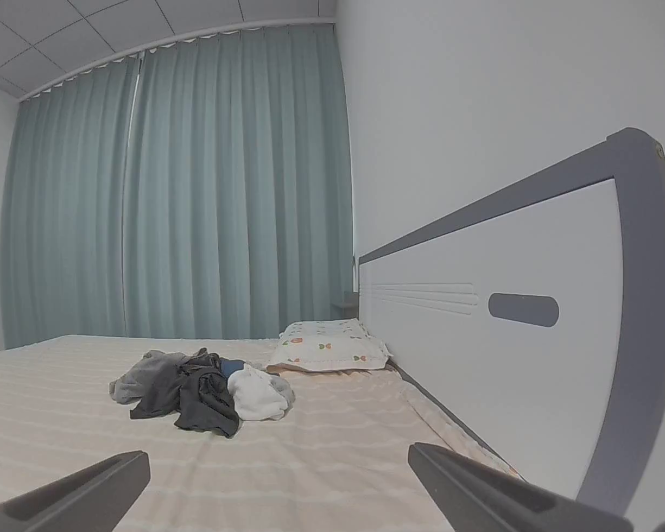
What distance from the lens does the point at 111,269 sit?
1.726 m

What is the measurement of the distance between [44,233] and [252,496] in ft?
9.216

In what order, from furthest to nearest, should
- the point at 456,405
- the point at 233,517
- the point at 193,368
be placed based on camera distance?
the point at 193,368, the point at 456,405, the point at 233,517

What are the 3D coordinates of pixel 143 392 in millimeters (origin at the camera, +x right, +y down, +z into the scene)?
(-505, 333, 593)

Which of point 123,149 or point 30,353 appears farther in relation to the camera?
point 123,149

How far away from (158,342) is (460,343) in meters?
1.466

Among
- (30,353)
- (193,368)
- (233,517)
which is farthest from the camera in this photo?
(30,353)

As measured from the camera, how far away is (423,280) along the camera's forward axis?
77.0 centimetres

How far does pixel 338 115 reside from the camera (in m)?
2.003

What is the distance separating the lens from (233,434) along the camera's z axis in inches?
18.59

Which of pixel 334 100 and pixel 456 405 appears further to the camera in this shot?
pixel 334 100

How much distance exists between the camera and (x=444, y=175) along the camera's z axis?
65.9 cm

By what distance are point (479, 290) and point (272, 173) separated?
5.621 feet

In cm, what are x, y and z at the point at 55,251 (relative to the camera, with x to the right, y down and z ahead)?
(-229.7, -22.6, 166.6)

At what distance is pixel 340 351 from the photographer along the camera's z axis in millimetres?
951

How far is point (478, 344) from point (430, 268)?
271 millimetres

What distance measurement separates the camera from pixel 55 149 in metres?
1.719

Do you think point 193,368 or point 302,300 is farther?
point 302,300

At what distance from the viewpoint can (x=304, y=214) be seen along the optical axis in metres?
1.945

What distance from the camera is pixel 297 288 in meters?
1.912

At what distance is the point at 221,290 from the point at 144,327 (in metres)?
0.685

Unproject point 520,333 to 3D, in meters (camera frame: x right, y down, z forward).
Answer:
(0.285, 0.089, 0.384)

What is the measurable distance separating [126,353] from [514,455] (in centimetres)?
143.7
